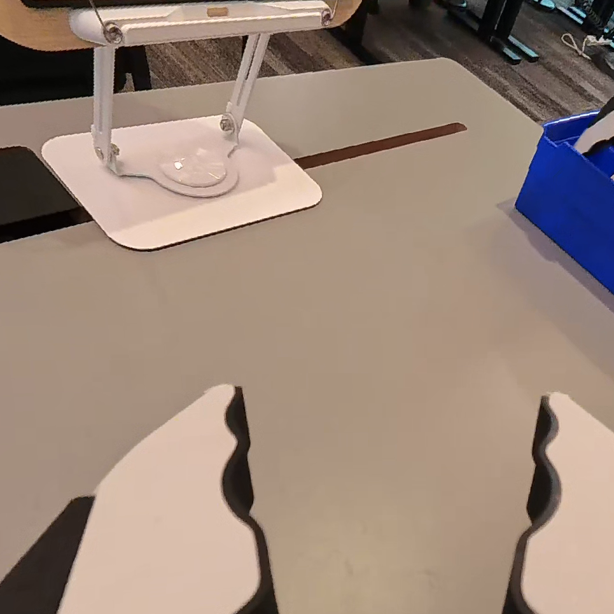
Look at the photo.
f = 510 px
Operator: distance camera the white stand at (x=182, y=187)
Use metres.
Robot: 0.559
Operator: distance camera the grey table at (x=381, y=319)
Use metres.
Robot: 0.487
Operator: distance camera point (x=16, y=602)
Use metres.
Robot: 0.070
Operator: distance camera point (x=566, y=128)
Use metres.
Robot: 0.639
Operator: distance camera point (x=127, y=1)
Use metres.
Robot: 0.420
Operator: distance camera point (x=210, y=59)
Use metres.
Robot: 2.462
